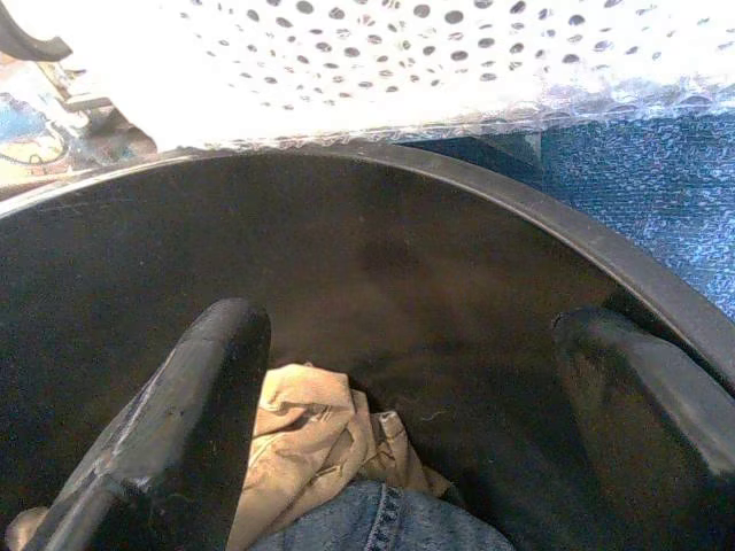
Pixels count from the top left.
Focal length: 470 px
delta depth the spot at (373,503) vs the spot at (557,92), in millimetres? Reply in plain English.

The spot at (373,503) is more remote from the camera than the spot at (557,92) by 89 mm.

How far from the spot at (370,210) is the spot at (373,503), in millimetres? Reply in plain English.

The distance of the spot at (373,503) from the spot at (370,210) is about 138 mm.

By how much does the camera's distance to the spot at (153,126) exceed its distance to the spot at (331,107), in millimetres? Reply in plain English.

Depth-wise, the spot at (153,126) exceeds the spot at (331,107) by 30 mm.

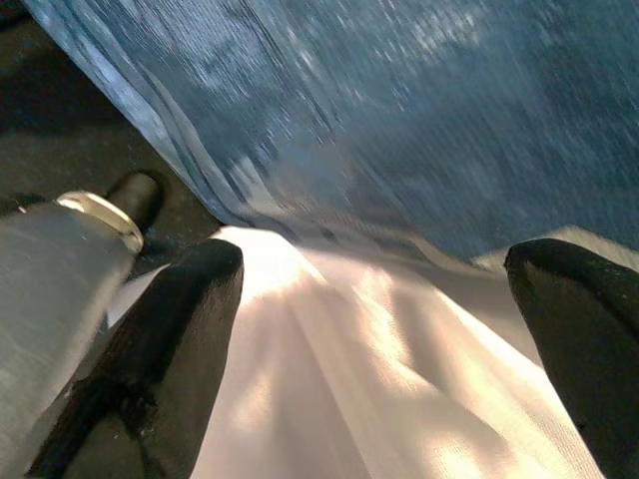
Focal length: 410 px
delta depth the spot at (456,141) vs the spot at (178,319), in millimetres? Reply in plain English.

The spot at (456,141) is more remote from the camera than the spot at (178,319) by 53 mm.

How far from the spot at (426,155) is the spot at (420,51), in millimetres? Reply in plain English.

The distance of the spot at (420,51) from the spot at (426,155) is about 33 mm.

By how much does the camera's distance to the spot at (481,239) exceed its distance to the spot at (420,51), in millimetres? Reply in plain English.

Depth-wise, the spot at (481,239) exceeds the spot at (420,51) by 41 mm.

